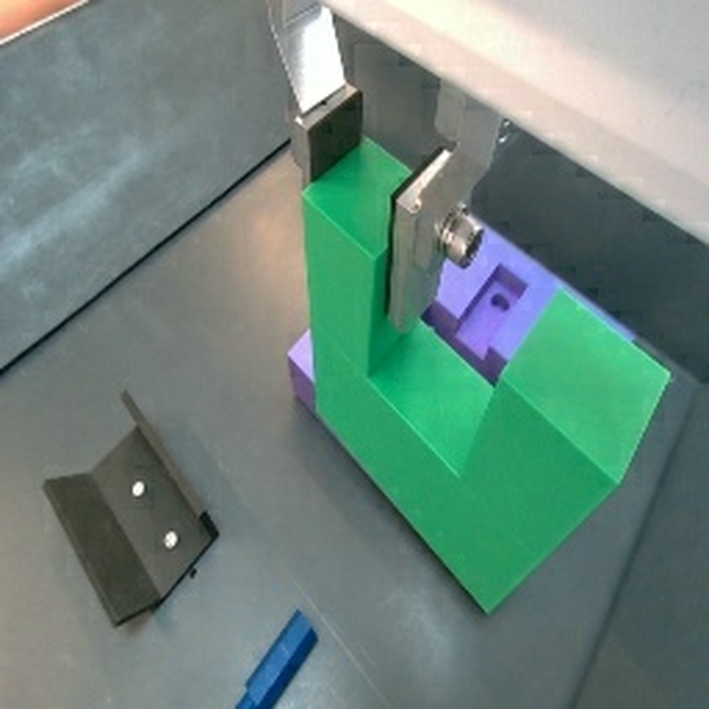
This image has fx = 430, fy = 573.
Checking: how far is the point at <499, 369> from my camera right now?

40.4cm

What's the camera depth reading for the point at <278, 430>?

42.0cm

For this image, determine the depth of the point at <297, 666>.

32.7cm

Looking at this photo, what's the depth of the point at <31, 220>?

45.9cm

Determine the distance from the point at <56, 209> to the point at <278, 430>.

31.2cm

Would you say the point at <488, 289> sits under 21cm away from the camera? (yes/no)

no

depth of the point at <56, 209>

47.1cm

